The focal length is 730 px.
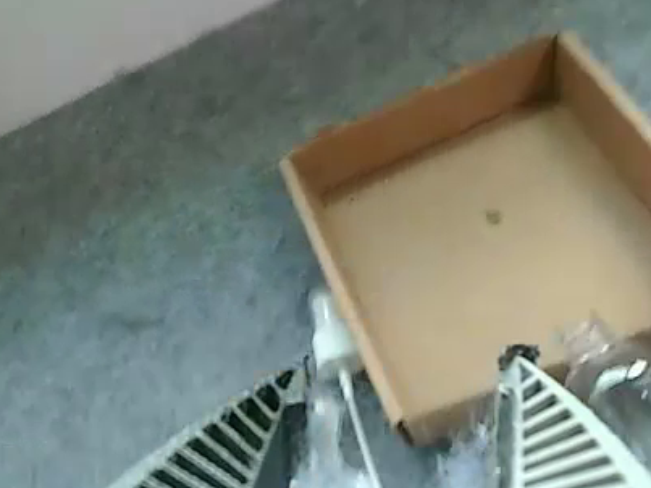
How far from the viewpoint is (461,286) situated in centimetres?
34.5

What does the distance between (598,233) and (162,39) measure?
0.300m

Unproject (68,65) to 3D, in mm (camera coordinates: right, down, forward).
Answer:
(-163, -113, 469)

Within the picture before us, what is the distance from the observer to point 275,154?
0.419 metres

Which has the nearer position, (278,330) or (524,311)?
(524,311)

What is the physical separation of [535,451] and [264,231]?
300mm

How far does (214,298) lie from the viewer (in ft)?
1.252

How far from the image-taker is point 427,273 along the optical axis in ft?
1.157

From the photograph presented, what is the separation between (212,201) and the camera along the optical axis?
41.4 cm

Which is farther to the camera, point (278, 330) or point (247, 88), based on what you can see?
point (247, 88)

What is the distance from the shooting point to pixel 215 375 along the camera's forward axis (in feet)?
1.177

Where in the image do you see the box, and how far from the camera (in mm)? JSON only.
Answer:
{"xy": [493, 259], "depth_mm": 348}

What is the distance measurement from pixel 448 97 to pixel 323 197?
0.082m

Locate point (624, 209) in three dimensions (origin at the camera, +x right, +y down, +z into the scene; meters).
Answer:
(0.140, -0.016, 0.342)

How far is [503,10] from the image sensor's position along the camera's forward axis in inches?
16.74

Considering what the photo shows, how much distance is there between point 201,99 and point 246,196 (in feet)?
0.283

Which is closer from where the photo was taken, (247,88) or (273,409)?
(273,409)

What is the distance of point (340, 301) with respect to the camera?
31.1 cm
